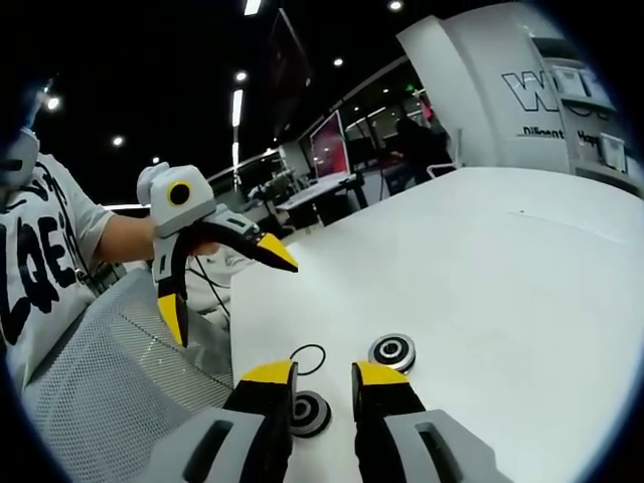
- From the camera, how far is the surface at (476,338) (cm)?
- It's about 15.1 cm away.
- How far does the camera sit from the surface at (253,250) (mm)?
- 205 mm, roughly.
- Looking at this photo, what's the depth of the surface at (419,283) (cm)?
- It's roughly 26.2 cm from the lens.
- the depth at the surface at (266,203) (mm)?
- I'd estimate 3526 mm.
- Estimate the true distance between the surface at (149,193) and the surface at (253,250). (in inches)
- It comes to 5.4 in.
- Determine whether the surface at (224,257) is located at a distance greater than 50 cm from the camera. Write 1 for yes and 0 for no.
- 1
